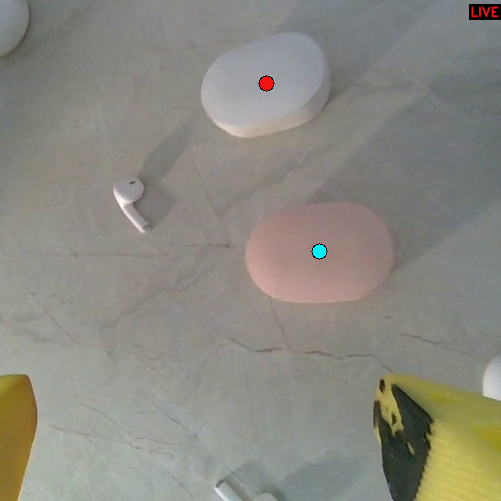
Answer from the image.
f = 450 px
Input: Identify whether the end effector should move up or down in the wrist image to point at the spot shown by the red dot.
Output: up
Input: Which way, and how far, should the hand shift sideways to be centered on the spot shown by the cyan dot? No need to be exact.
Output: 0.05 m to the right
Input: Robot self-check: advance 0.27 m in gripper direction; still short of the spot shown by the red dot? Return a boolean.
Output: false
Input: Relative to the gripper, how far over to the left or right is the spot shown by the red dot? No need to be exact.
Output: 0.03 m to the right
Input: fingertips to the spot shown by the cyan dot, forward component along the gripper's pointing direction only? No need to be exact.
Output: 0.09 m
